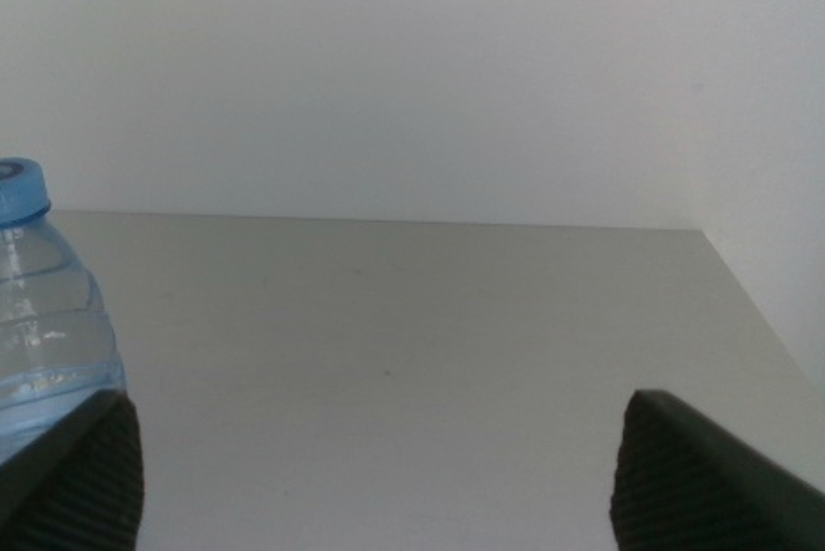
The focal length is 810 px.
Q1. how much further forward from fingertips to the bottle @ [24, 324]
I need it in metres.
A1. 0.162 metres

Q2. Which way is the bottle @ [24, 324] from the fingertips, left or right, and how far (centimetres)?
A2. left: 11.9 centimetres

